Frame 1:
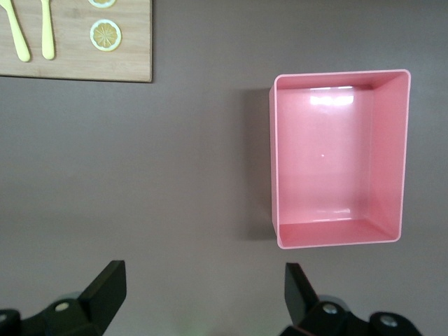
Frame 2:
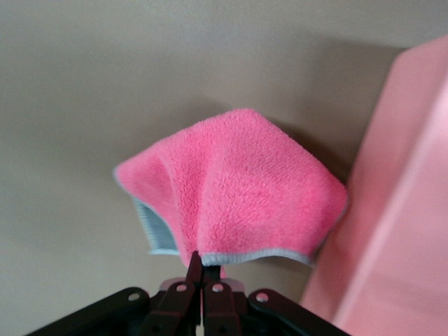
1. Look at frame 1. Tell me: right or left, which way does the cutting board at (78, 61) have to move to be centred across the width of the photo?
Right
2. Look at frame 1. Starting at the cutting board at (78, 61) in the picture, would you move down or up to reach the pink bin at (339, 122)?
Down
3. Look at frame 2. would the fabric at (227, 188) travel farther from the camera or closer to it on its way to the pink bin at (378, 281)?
Farther
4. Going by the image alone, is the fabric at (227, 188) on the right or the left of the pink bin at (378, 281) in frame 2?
Left
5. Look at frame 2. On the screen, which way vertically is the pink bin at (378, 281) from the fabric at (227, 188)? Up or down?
Down
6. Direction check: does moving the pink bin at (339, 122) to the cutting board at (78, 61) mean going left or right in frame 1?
Left
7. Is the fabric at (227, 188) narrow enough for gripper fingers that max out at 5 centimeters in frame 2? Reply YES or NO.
NO
